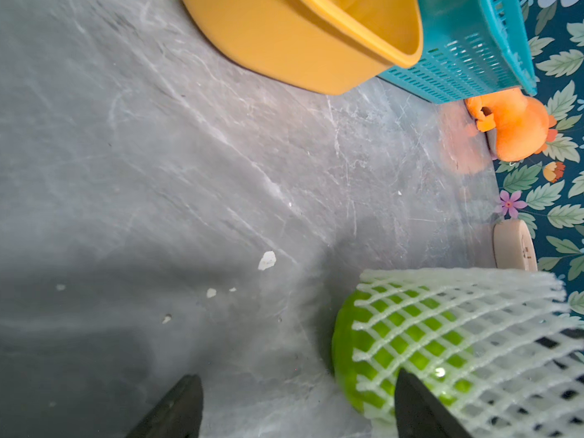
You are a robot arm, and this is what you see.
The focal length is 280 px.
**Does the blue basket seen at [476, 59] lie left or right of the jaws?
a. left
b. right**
b. right

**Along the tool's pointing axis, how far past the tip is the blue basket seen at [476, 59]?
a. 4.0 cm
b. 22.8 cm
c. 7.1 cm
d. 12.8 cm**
b. 22.8 cm

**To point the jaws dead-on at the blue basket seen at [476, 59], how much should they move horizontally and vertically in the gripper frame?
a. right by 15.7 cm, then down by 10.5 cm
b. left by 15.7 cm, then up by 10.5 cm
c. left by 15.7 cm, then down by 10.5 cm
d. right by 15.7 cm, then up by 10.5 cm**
d. right by 15.7 cm, then up by 10.5 cm

